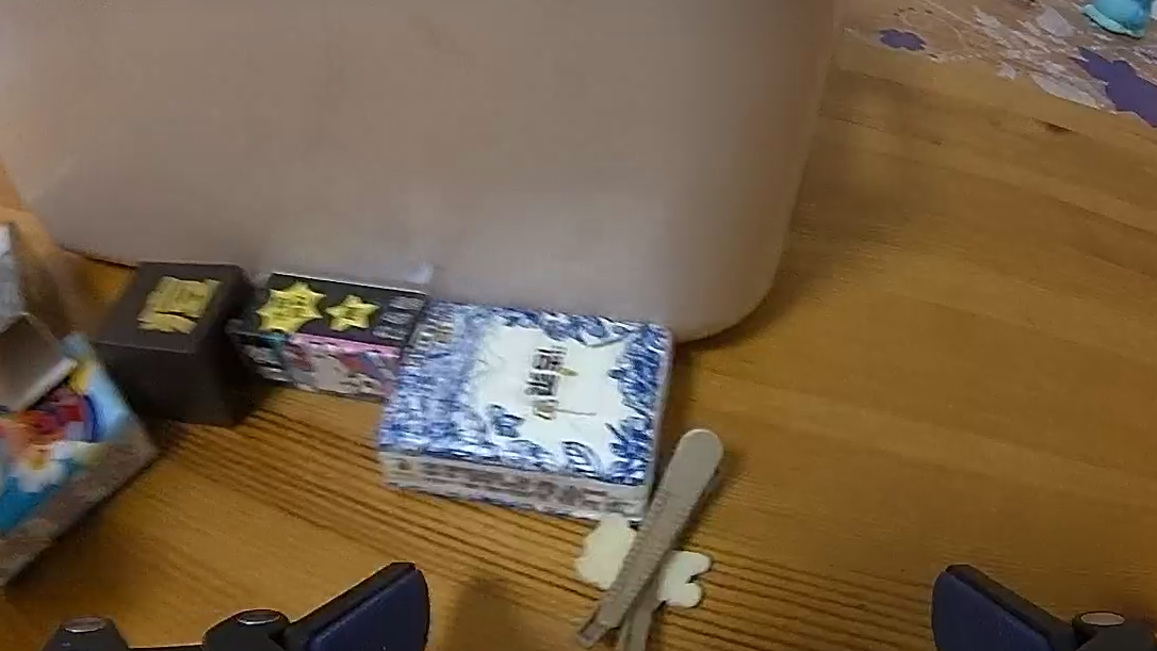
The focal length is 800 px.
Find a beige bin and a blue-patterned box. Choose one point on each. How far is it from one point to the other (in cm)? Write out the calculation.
Beige bin: at (504, 41), depth ~ 13.8 cm
Blue-patterned box: at (510, 406), depth ~ 17.9 cm
Gap across the image ~ 7.0 cm
Depth gap = 17.9 - 13.8 = 4.1 cm
Distance = sqrt(gap across the image**2 + depth gap**2) = sqrt(7.0**2 + 4.1**2) = 8.1 cm
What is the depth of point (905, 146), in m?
0.301
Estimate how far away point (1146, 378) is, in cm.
23.0
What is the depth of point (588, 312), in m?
0.202
